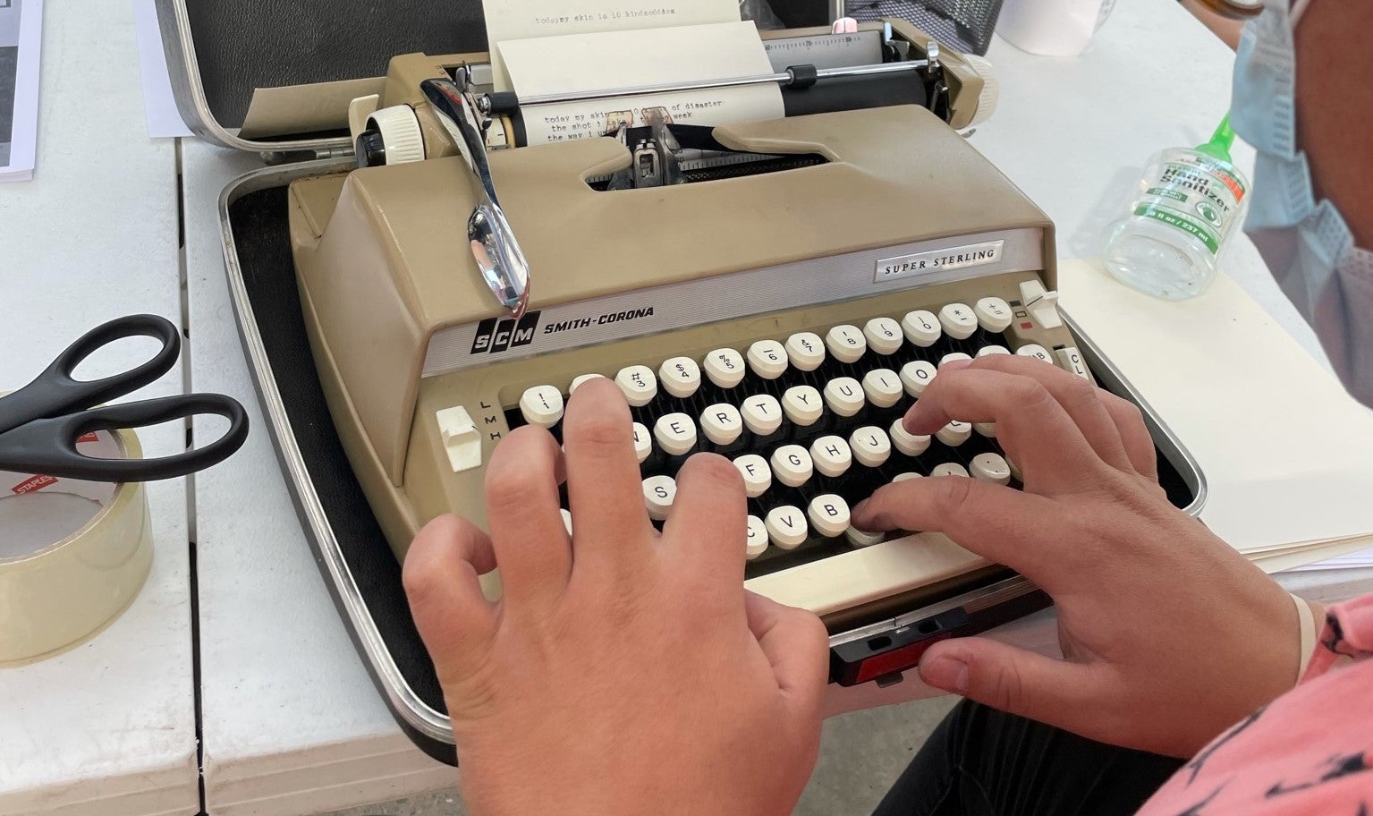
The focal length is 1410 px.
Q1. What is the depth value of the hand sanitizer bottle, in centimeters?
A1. About 79.8 centimetres

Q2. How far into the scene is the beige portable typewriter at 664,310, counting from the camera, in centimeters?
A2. About 59.8 centimetres

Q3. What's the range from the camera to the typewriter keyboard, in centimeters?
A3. About 59.9 centimetres

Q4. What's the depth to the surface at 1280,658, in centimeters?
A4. About 54.3 centimetres

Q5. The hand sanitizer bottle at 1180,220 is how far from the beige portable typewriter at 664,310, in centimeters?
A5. About 35.8 centimetres

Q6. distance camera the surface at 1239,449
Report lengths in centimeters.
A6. About 71.8 centimetres

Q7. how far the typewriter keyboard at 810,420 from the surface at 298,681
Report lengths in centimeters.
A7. About 23.4 centimetres

